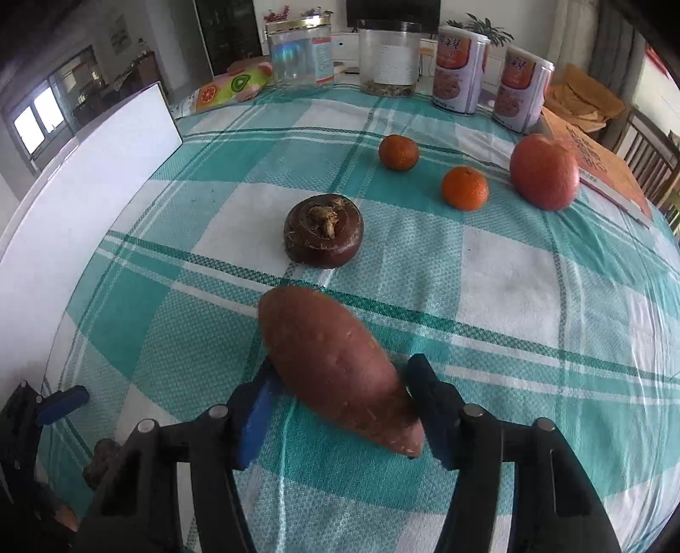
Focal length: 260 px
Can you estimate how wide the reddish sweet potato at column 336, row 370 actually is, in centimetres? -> 3.7 cm
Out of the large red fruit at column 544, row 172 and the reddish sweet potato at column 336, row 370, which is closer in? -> the reddish sweet potato
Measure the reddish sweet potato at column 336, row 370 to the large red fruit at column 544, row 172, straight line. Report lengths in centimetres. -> 20.5 cm
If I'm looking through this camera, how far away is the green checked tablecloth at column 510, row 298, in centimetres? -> 13.4 cm
